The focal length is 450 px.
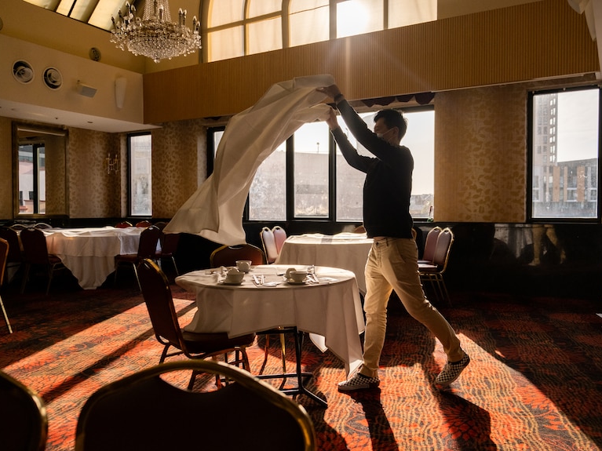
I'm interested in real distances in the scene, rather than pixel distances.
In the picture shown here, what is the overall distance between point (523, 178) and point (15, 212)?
8973 millimetres

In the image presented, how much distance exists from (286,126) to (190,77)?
6816mm

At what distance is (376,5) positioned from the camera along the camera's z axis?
7587mm

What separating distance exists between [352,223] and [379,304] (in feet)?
15.9

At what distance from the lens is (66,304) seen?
5.90 m

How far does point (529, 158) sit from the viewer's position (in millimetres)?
6611

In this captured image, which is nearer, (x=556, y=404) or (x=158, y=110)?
(x=556, y=404)

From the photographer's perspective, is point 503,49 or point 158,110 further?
point 158,110

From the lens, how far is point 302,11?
8227 mm

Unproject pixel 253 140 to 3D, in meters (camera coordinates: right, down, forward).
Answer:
(-0.26, -0.47, 2.49)

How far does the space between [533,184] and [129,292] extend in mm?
6197

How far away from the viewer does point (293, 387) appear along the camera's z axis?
3.03 meters

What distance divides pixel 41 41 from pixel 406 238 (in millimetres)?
8186

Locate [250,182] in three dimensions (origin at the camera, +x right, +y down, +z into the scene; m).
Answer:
(-0.29, -0.25, 2.63)

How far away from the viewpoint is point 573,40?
5.80m

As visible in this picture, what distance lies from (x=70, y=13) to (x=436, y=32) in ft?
22.2

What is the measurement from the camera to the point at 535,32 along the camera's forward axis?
237 inches

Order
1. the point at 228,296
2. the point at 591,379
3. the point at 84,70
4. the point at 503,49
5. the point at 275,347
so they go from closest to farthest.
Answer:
the point at 228,296, the point at 591,379, the point at 275,347, the point at 503,49, the point at 84,70

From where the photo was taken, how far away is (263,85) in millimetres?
8050

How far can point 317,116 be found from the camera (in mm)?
2841

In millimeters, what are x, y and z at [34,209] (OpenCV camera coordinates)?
(-5260, -326, 9025)

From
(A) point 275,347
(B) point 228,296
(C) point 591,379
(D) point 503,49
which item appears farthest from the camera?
(D) point 503,49

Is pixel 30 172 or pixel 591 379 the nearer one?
pixel 591 379
